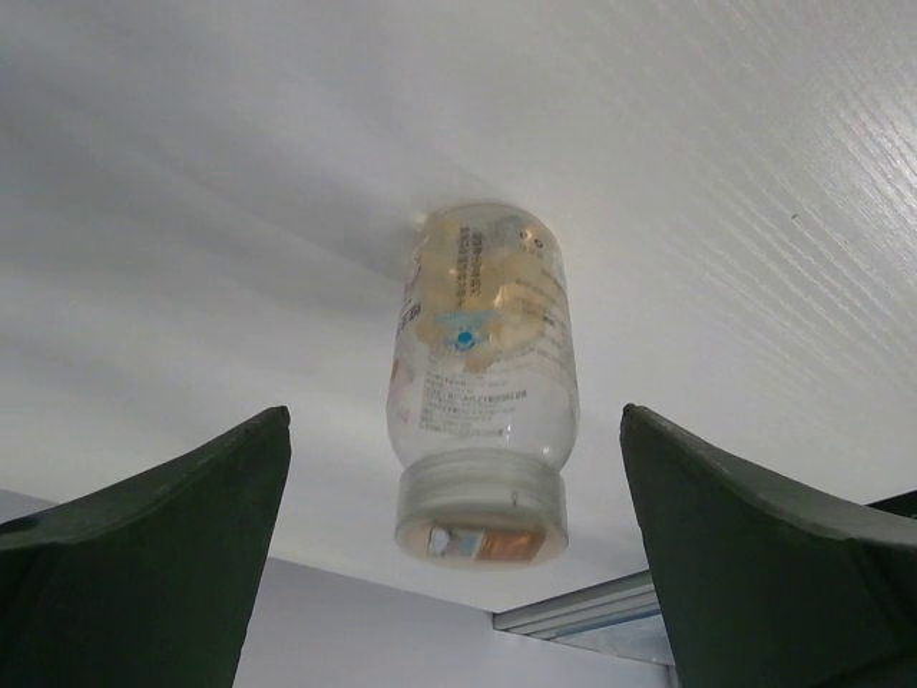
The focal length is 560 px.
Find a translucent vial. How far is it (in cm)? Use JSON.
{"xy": [482, 390], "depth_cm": 13.3}
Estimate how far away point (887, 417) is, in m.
0.25
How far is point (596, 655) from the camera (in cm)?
64.6
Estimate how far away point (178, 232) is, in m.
0.18
